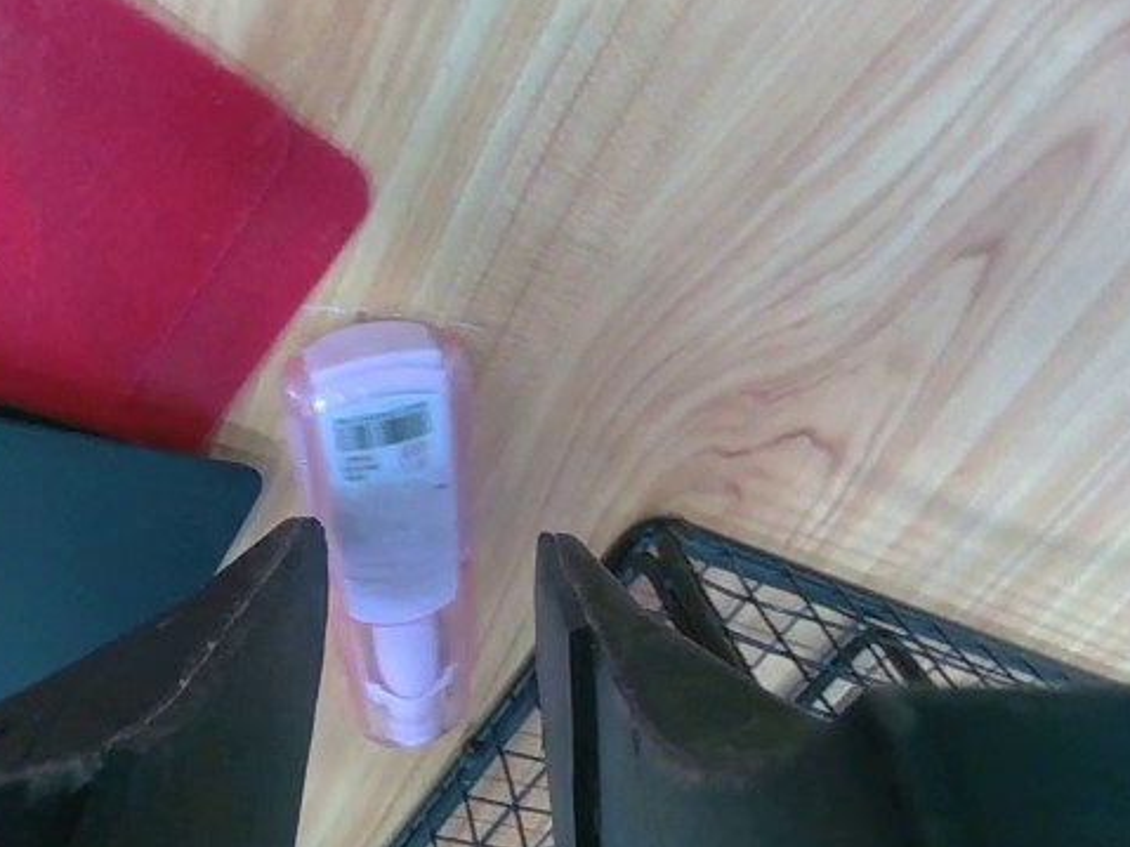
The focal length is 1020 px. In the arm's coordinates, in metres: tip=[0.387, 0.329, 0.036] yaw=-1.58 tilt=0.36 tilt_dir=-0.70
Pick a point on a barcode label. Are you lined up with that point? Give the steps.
Barcode label: pixel (385, 491)
Going straight down, the gripper lands at: (418, 525)
Error right in the image ≈ -0.005 m
Error up in the image ≈ 0.008 m
Image right, in the arm's axes = (cos(yaw), sin(yaw)) = (cos(-1.58), sin(-1.58)) = (-0.009, -1.000)
Image up, in the arm's axes = (-sin(yaw), cos(yaw)) = (1.000, -0.009)
Move = error right * image right + error up * image up = -0.005 * (-0.009, -1.000) + 0.008 * (1.000, -0.009) = (0.008, 0.005) m
Target = tip + move = (0.387, 0.329) + (0.008, 0.005) = (0.395, 0.334) m
Length of the move = sqrt(0.008^2 + 0.005^2) = 0.009 m
Lined up (within 0.02 m)? 0.009 < 0.02, so yes
